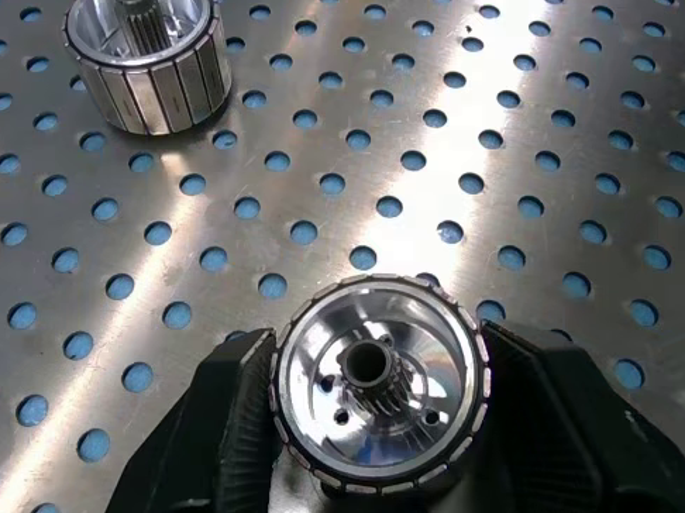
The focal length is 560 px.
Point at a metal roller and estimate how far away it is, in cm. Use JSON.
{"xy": [143, 33], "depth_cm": 12.7}
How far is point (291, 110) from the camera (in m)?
0.143
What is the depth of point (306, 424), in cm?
9.3
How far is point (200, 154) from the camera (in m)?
0.137
